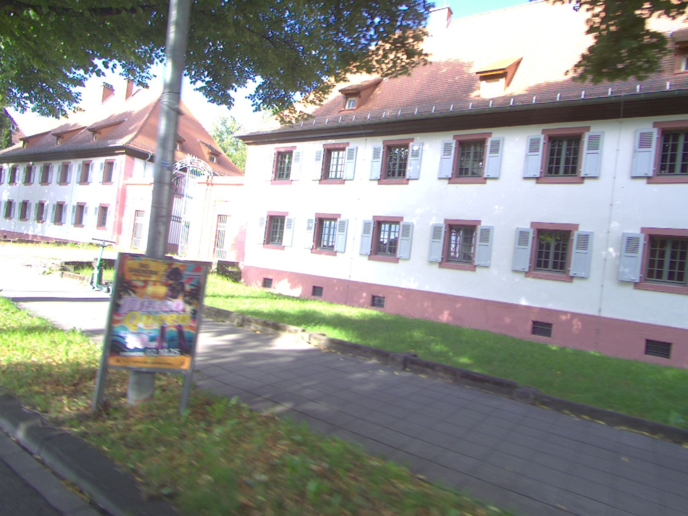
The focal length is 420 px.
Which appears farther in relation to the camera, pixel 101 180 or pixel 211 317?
pixel 101 180

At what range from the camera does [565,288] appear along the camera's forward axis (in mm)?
12895

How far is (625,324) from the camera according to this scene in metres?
11.8

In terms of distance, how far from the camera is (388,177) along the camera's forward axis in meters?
17.2

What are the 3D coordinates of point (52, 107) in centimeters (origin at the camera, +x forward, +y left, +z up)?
(1346, 875, 434)

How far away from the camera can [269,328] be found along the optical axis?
767 cm

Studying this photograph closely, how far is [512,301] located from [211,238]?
16.2 meters

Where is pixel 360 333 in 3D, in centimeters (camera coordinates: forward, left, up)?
(838, -33, -145)

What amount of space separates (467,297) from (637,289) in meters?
5.08

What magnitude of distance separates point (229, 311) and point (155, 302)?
4.92 m

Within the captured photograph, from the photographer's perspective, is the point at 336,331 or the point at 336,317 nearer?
the point at 336,331

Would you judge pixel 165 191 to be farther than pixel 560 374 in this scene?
No

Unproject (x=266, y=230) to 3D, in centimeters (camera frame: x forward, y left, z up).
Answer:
(2072, 367, 128)

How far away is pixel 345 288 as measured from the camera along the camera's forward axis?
57.9 feet

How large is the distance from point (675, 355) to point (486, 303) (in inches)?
213

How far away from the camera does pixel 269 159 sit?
2092cm

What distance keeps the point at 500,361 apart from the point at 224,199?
740 inches

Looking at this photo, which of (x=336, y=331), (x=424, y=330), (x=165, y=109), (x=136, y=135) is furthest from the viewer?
(x=136, y=135)

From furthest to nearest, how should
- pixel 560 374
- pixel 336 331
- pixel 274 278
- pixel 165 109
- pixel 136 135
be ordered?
pixel 136 135 > pixel 274 278 > pixel 336 331 > pixel 560 374 > pixel 165 109

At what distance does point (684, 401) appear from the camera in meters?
5.81

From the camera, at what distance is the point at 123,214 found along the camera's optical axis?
28727 mm

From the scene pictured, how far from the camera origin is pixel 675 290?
1127cm

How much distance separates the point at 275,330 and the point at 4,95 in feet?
36.9
